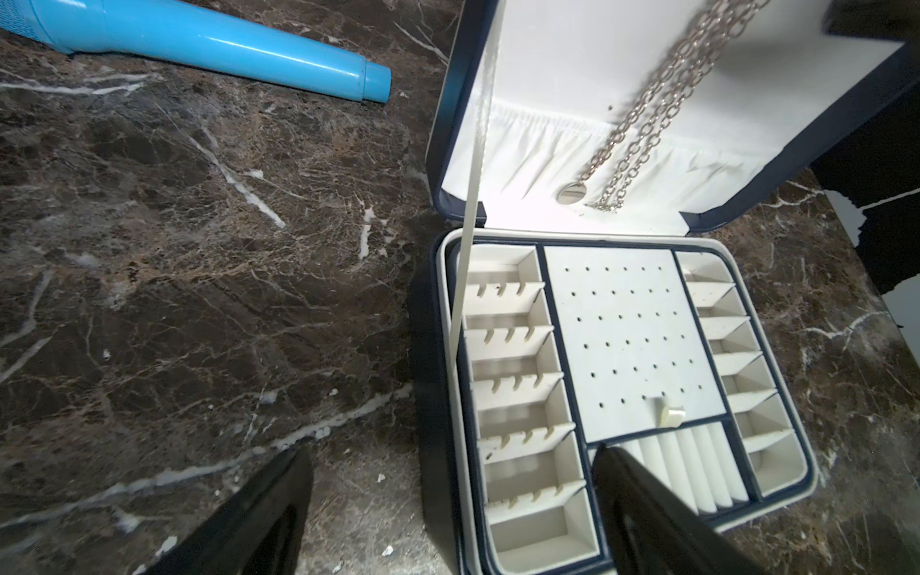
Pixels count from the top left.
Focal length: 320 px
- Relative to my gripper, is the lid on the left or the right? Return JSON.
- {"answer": "right"}
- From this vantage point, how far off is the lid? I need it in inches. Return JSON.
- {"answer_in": 7}
